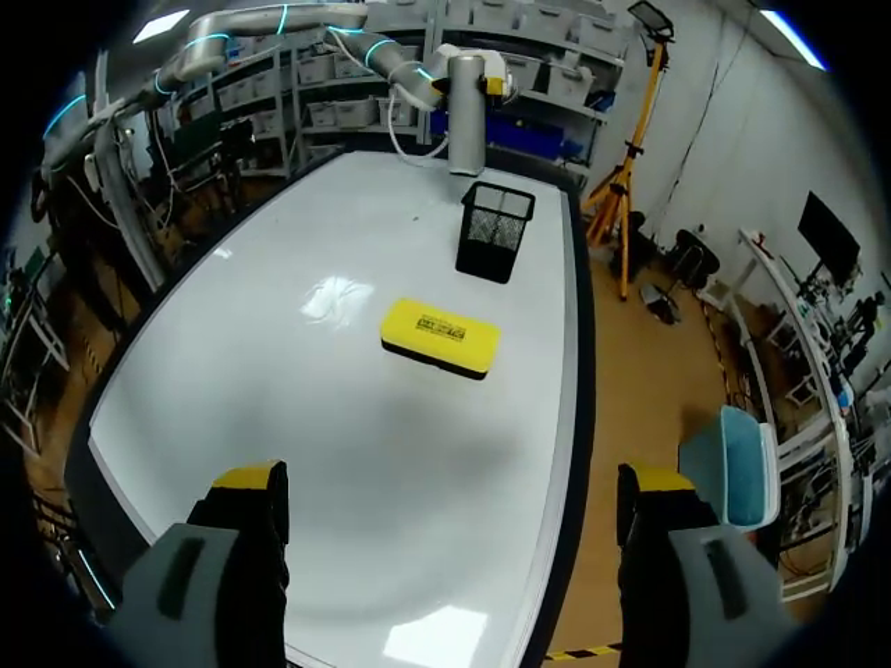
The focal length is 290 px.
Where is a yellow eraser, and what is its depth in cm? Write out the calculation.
Position in the image: (422, 333)
Opposite edges: (385, 319), (493, 355)
Size in the image = √((493 − 385)² + (355 − 319)²) = 114 px
Physical size ≈ 10.8 cm
Distance = focal length × physical size ÷ size in the image = 290 × 10.8 ÷ 114 = 27.5 cm
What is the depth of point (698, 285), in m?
1.26
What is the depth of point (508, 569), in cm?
17.4
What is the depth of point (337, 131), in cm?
173.8
